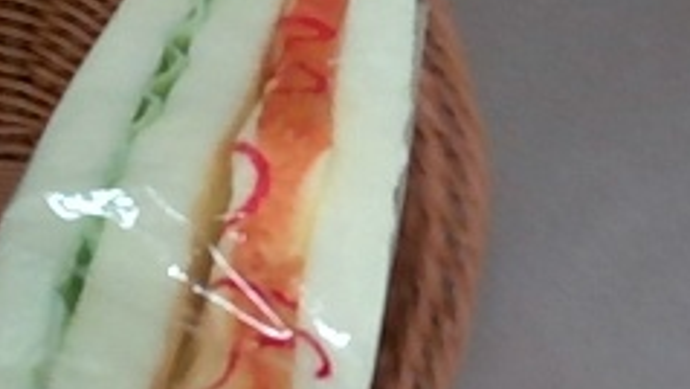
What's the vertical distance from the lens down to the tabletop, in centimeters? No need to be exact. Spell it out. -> thirty-six centimetres
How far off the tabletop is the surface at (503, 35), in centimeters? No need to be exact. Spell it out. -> zero centimetres
